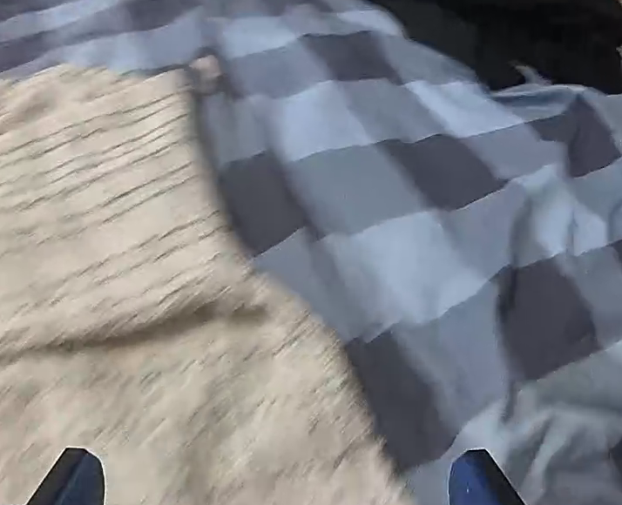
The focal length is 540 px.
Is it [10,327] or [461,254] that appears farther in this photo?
[461,254]

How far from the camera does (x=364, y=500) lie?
190 millimetres

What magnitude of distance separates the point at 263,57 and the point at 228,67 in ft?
0.095

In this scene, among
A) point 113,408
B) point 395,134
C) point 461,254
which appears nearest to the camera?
point 113,408

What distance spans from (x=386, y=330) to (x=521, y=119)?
232 millimetres

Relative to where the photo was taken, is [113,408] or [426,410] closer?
[113,408]

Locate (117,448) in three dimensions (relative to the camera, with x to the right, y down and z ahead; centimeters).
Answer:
(-7.5, 7.5, 18.9)

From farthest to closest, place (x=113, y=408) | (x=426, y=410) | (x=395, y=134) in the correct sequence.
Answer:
(x=395, y=134) > (x=426, y=410) > (x=113, y=408)

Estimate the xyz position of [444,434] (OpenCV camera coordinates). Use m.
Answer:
(0.063, 0.083, 0.235)

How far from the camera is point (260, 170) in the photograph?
0.334 metres

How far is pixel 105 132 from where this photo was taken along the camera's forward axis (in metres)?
0.312

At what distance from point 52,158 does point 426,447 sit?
262mm

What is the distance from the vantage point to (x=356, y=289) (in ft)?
0.940

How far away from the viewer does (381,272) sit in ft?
0.965

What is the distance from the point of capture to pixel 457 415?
9.46 inches

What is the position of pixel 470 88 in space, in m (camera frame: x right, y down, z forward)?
(0.132, -0.138, 0.420)

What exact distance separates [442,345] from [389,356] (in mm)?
28

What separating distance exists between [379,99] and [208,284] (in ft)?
0.716

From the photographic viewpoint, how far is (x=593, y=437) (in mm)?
236

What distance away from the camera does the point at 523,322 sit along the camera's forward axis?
0.280 m

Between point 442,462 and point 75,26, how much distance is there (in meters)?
0.449

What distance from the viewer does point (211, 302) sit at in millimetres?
243

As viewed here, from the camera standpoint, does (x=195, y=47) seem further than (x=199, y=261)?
Yes
